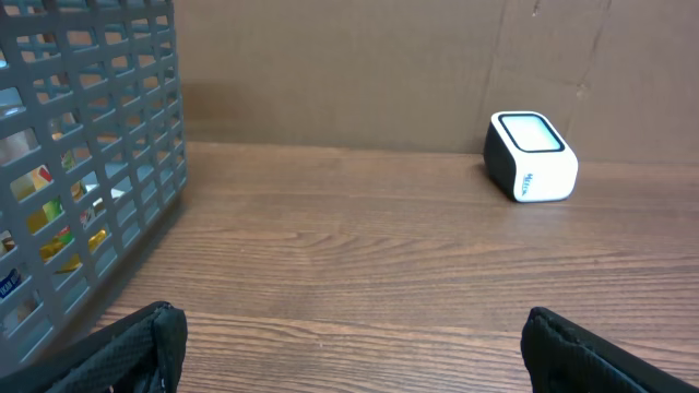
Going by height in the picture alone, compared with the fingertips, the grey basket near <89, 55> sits higher.
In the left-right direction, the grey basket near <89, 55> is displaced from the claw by 17.5 cm left.
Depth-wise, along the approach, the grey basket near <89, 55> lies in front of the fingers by 18.2 cm.
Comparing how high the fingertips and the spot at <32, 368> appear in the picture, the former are higher.
